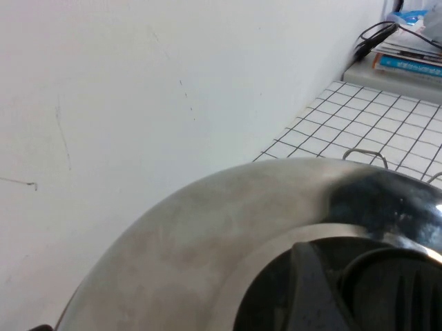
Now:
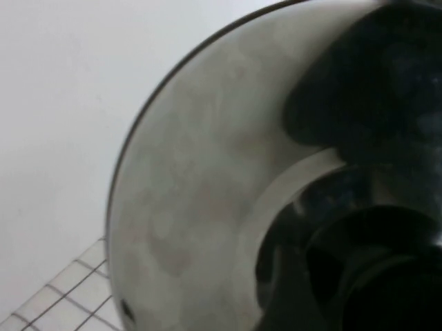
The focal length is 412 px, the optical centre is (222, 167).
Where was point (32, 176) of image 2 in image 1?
[131, 161]
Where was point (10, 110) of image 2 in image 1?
[105, 105]
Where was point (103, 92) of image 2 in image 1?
[184, 79]
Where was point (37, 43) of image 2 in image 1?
[120, 43]
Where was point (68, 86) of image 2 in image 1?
[151, 78]
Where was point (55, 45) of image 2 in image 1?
[135, 42]
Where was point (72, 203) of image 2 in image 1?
[169, 182]
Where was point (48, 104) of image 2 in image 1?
[137, 96]
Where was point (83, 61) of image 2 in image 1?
[162, 52]
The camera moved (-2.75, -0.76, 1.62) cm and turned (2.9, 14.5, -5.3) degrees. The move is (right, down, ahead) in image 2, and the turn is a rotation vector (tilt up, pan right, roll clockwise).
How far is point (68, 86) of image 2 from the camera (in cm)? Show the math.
Match in image 1: (151, 78)
Lens distortion: small
Corrected for the turn = (151, 78) rotated by (-2.9, -14.5, 5.3) degrees = (46, 82)
Parallax in x = 46 - 68 = -22 px
Pixels from centre = 46 - 222 = -176 px
Depth = (focal length · move right - pixels from centre · move ahead) / parallax = (412 · (-2.75) - (-176) · 1.62) / (-22) = (-1133 - (-285.12)) / (-22) = -847.88 / (-22) = 38.5 cm
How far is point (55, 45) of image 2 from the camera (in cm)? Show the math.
Match in image 1: (135, 42)
Lens distortion: small
Corrected for the turn = (135, 42) rotated by (-2.9, -14.5, 5.3) degrees = (32, 42)
Parallax in x = 32 - 55 = -23 px
Pixels from centre = 32 - 222 = -190 px
Depth = (focal length · move right - pixels from centre · move ahead) / parallax = (412 · (-2.75) - (-190) · 1.62) / (-23) = (-1133 - (-307.8)) / (-23) = -825.2 / (-23) = 35.9 cm
